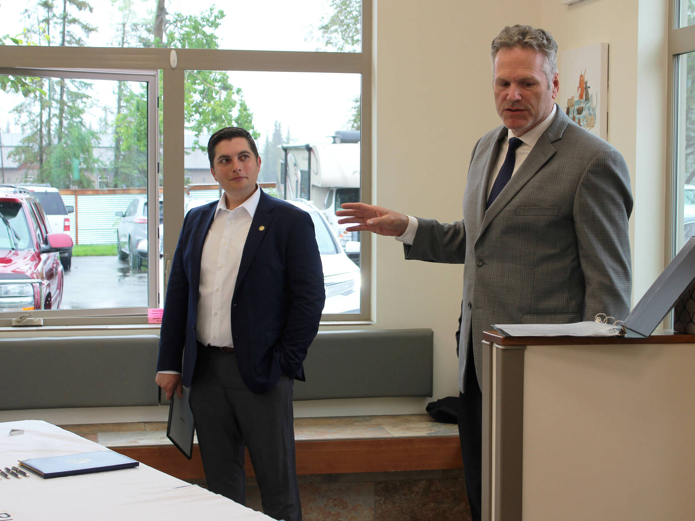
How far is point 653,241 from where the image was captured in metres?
3.15

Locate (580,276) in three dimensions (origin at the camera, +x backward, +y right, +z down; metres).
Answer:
(-1.61, 0.57, 0.04)

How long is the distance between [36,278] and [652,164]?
10.7ft

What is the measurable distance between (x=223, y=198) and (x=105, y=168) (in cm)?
154

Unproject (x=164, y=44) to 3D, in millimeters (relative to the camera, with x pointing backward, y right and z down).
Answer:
(-3729, -1029, -1210)

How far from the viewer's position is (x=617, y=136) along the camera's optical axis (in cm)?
317

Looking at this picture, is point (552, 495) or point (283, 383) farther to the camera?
point (283, 383)

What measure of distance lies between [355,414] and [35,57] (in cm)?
262

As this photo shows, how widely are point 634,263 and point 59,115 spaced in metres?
3.12

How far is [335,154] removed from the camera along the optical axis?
3907mm

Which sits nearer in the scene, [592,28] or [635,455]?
[635,455]

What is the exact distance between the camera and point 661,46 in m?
3.10

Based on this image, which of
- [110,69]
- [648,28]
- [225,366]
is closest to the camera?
[225,366]

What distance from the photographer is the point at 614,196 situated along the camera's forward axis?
1561 millimetres

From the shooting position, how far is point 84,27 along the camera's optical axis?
12.1ft

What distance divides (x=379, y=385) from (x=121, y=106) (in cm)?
214

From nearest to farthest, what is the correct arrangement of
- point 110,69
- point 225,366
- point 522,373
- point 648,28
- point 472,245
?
1. point 522,373
2. point 472,245
3. point 225,366
4. point 648,28
5. point 110,69

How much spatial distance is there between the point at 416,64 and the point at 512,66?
2203 millimetres

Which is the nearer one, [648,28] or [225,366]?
[225,366]

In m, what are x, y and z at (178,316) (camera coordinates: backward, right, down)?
(-2.55, -0.65, 0.22)

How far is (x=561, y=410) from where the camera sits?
1236mm

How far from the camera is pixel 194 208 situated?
258 cm

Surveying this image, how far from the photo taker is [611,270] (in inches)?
59.8
